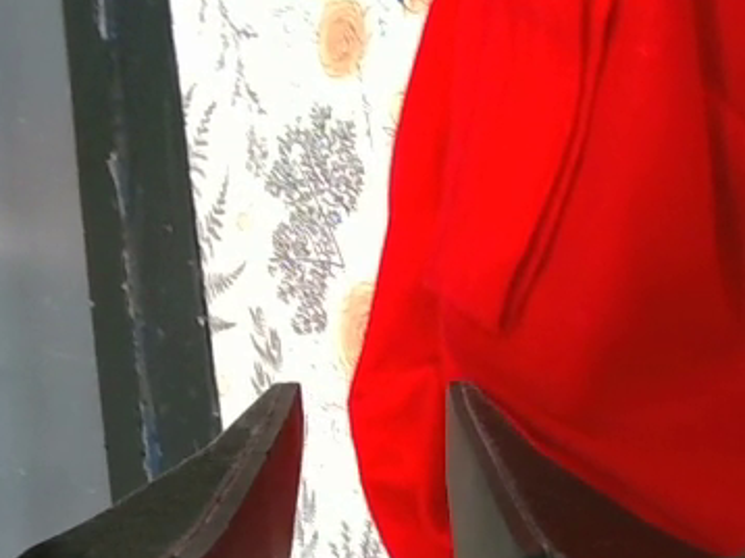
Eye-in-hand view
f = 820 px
Robot, how far are your fingertips from the red cloth seen at (718, 221)? [centimetres] Tell me briefly.
Roughly 6.9 centimeters.
